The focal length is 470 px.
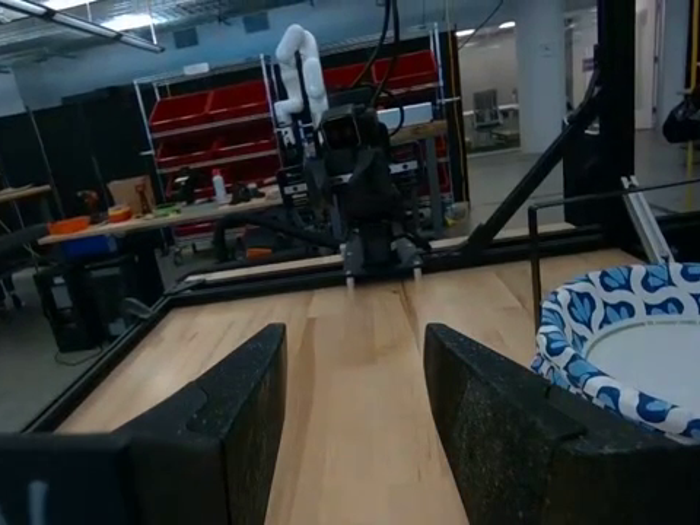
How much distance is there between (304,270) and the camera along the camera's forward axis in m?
0.846

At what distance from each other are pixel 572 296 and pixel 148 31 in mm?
5279

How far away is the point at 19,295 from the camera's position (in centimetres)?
422.1

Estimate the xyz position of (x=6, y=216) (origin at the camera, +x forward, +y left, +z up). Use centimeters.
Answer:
(378.3, 290.1, 38.9)

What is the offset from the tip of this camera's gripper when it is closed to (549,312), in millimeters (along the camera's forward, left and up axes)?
(189, -119, -11)

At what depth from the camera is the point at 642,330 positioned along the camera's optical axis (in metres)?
0.320

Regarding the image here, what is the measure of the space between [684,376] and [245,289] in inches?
24.87

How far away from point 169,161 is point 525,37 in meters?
3.599

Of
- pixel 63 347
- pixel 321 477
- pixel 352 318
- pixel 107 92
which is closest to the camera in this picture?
pixel 321 477

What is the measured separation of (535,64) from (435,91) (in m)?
1.283

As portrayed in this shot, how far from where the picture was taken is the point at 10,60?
4393 mm

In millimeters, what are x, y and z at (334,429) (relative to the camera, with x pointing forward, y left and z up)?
(413, 14, -147)

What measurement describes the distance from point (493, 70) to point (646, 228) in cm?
450.6

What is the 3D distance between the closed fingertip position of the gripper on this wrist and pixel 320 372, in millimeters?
418

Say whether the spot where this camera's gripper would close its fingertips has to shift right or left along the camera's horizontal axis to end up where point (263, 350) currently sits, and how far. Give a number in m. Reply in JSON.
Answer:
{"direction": "left", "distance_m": 0.020}

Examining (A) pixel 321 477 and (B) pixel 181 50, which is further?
(B) pixel 181 50

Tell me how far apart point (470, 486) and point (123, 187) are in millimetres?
3766

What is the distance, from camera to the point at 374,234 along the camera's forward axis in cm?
75.7

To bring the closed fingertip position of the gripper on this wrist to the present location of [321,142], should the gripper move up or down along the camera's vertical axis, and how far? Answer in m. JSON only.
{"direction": "up", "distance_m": 0.177}

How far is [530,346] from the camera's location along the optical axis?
50.5cm

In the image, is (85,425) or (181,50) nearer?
(85,425)

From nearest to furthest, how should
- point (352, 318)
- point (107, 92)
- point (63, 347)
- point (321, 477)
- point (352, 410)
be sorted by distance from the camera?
point (321, 477), point (352, 410), point (352, 318), point (63, 347), point (107, 92)

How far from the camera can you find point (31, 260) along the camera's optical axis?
3.873 meters

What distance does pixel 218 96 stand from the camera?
4379 millimetres

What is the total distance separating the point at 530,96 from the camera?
471.7 cm

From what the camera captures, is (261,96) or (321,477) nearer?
(321,477)

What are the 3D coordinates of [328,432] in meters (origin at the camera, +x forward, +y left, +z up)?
(0.410, 0.019, -0.148)
